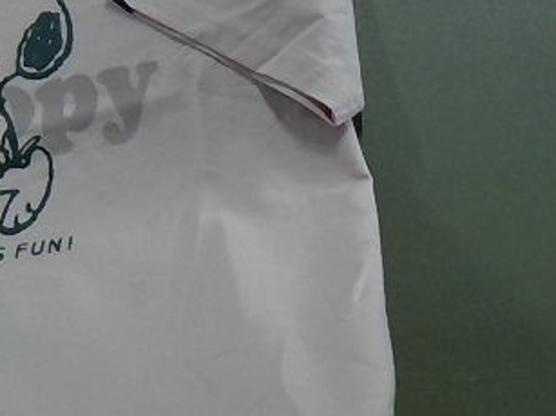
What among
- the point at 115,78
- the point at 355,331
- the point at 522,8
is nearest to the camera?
the point at 355,331

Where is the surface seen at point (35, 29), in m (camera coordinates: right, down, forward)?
(-0.140, -0.102, 0.501)

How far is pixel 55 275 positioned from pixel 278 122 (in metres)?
0.15

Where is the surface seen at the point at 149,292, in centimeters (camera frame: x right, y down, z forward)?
(-7.0, 4.6, 45.5)

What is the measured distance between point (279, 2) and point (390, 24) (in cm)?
6.3

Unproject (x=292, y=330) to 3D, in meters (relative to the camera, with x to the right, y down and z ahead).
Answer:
(0.007, 0.063, 0.429)

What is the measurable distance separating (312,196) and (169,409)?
136 millimetres

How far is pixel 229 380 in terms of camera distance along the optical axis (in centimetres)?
42.7

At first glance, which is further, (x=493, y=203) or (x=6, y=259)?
(x=6, y=259)

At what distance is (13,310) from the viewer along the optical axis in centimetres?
46.6

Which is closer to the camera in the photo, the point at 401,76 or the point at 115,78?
the point at 401,76

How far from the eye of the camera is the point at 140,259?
0.46 m

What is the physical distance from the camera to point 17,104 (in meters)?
0.49

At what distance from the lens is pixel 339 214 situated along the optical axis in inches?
17.42

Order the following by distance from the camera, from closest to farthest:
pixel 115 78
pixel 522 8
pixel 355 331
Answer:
pixel 355 331, pixel 522 8, pixel 115 78

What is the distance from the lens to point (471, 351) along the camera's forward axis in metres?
0.42

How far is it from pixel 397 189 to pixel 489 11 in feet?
0.35

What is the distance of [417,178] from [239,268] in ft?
0.35

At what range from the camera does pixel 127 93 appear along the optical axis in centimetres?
48.5

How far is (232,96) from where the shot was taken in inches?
18.64

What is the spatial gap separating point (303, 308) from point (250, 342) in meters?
0.03

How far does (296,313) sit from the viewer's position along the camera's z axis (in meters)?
0.43
